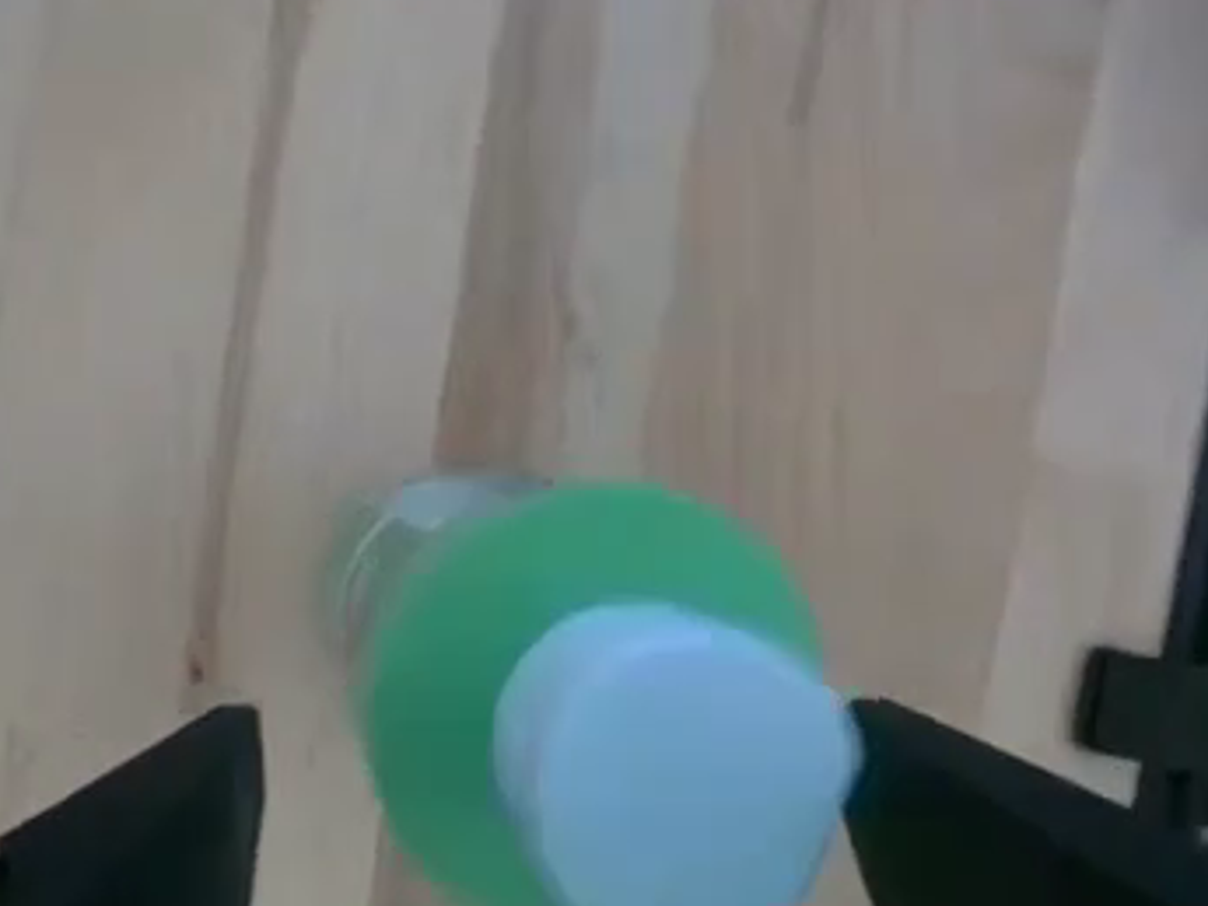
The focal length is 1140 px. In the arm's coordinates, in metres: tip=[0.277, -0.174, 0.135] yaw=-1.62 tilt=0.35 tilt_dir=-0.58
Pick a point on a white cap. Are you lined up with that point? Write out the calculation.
White cap: at (670, 778)
Going straight down, the gripper lands at: (544, 740)
Offset right in the picture ≈ 0.004 m
Offset up in the picture ≈ 0.002 m
Picture right, in the arm's axes = (cos(yaw), sin(yaw)) = (cos(-1.62), sin(-1.62)) = (-0.049, -0.999)
Picture up, in the arm's axes = (-sin(yaw), cos(yaw)) = (0.999, -0.049)
Move = offset right × picture right + offset up × picture up = 0.004 × (-0.049, -0.999) + 0.002 × (0.999, -0.049) = (0.002, -0.004) m
New position = tip + move = (0.277, -0.174) + (0.002, -0.004) = (0.279, -0.178) m
Distance to move = √(0.002² + (-0.004)²) = 0.004 m
Lined up (within 0.02 m)? 0.004 < 0.02, so yes
